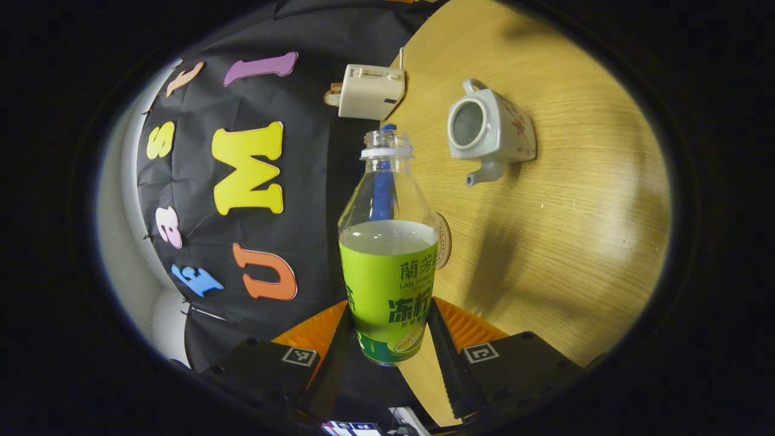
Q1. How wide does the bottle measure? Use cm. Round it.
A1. The bottle: about 5 cm.

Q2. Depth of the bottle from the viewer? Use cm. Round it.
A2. I'd estimate 9 cm.

